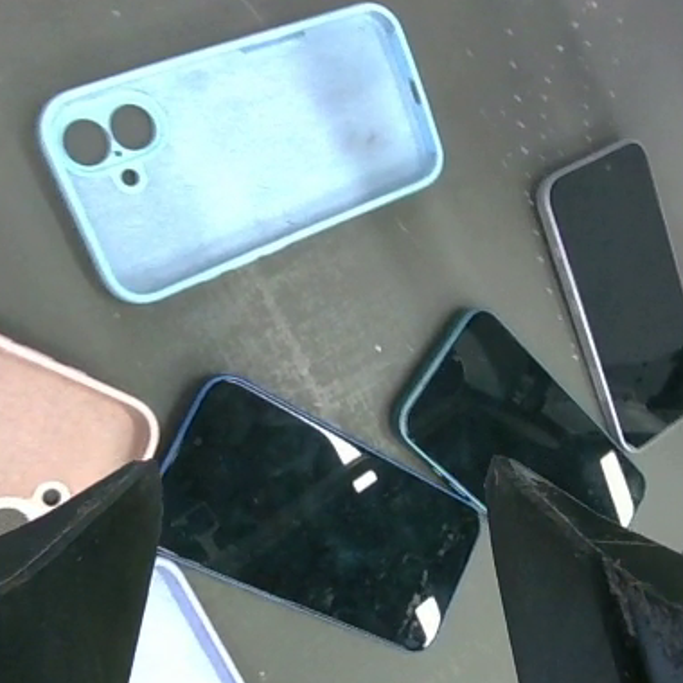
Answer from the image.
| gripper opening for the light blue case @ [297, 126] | 0.078 m |
